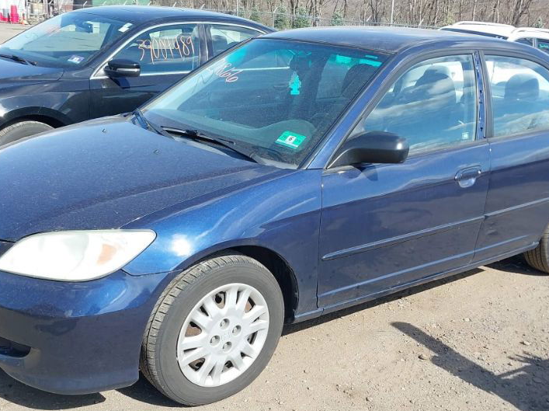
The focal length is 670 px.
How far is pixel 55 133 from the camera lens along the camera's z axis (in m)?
4.09

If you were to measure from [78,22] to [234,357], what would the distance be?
14.4 ft

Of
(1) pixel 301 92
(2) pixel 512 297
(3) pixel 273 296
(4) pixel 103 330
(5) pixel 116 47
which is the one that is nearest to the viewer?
(4) pixel 103 330

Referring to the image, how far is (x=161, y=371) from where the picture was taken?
9.60ft

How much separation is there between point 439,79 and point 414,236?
0.96 m

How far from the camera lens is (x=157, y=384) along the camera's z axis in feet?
9.77

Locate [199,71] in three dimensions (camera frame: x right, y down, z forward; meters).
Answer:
(-0.49, -0.88, 4.43)

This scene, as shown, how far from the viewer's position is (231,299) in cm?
308

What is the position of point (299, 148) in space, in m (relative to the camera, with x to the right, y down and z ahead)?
(0.13, -0.29, 3.45)

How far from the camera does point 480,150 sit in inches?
160

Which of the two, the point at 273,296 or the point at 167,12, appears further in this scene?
the point at 167,12

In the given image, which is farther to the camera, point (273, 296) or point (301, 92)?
point (301, 92)

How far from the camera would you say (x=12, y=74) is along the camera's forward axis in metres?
5.52

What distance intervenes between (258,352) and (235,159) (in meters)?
0.98

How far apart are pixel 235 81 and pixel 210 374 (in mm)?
1860

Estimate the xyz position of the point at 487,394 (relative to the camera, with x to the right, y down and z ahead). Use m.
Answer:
(1.11, 0.99, 3.46)

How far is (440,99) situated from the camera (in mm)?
3982

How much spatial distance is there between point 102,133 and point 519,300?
3006 mm

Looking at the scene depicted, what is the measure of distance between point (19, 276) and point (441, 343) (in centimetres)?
241

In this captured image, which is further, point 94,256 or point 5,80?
point 5,80

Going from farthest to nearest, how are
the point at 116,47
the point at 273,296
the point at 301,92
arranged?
the point at 116,47
the point at 301,92
the point at 273,296

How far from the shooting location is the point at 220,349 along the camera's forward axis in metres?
3.10

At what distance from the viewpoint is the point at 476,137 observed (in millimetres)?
4089
